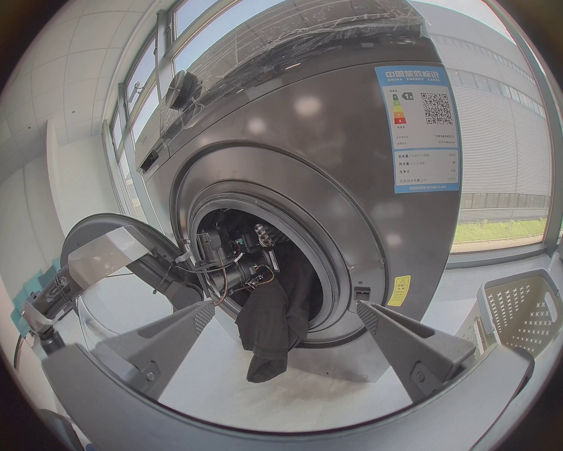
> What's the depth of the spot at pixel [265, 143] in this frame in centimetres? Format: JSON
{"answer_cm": 14.4}
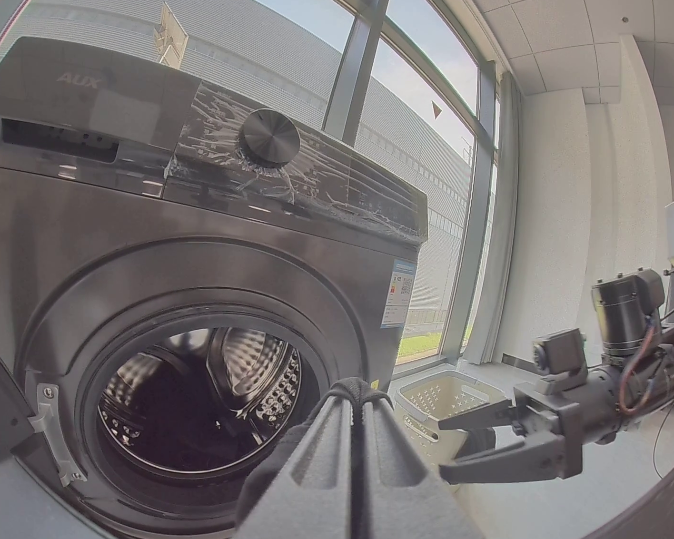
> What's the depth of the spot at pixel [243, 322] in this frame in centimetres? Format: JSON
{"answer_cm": 24.5}
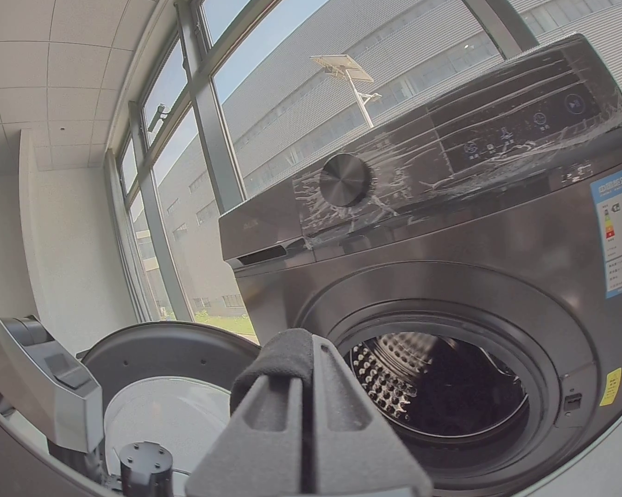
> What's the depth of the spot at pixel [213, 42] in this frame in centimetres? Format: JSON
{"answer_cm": 123.6}
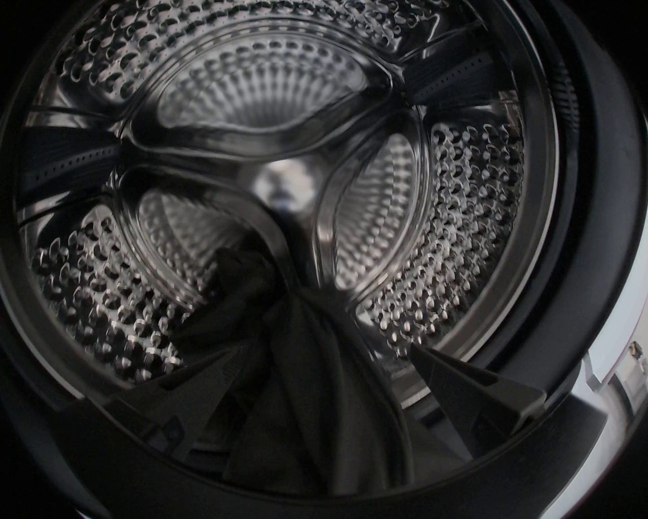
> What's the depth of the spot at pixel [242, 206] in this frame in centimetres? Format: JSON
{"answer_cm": 19.3}
